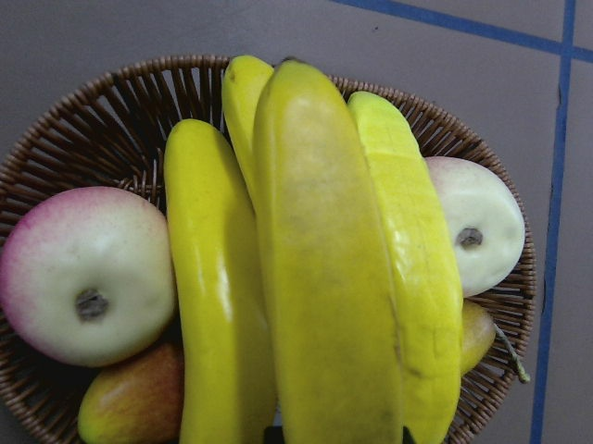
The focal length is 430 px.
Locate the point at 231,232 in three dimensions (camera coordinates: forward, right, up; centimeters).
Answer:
(18.1, -2.8, -0.5)

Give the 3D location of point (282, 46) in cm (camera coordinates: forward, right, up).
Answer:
(27.9, -1.0, 11.3)

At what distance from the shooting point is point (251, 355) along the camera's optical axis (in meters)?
0.170

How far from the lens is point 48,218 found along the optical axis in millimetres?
177

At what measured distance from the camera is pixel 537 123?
32.3 centimetres

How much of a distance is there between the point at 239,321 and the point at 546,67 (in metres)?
0.306

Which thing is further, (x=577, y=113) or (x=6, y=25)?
(x=577, y=113)

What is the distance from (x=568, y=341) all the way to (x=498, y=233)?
6.93 inches

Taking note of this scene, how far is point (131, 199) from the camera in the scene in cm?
19.5

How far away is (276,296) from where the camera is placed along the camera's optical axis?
0.404 feet

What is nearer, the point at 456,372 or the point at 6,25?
the point at 456,372

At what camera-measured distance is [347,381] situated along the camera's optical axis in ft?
0.383

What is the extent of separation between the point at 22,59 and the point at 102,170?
0.269ft

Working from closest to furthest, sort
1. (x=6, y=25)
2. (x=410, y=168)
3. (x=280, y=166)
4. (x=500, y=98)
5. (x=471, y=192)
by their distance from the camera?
1. (x=280, y=166)
2. (x=410, y=168)
3. (x=471, y=192)
4. (x=6, y=25)
5. (x=500, y=98)

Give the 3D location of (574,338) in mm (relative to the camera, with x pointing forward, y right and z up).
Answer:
(328, 213, -91)

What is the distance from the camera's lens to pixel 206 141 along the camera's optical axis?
20.6 centimetres

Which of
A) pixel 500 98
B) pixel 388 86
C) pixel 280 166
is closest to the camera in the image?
pixel 280 166

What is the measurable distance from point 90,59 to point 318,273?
216 millimetres

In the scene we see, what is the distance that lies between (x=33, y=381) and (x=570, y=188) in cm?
37.5

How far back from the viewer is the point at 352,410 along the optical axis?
0.117 m

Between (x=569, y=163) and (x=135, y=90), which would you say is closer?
(x=135, y=90)

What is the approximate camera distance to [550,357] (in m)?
0.323

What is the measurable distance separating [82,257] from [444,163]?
0.180 meters
